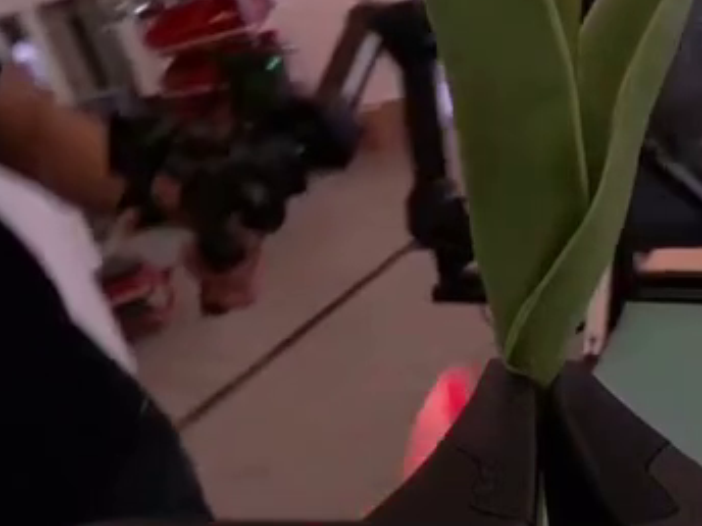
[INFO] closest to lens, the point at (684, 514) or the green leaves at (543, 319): the point at (684, 514)
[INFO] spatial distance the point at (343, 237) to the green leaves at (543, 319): 4.07m
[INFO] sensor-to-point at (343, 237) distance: 4.17m
